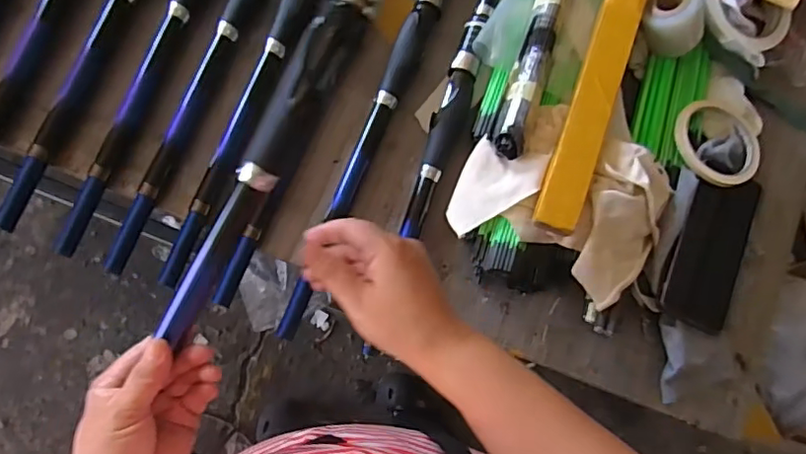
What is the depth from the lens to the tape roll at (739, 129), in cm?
56.9
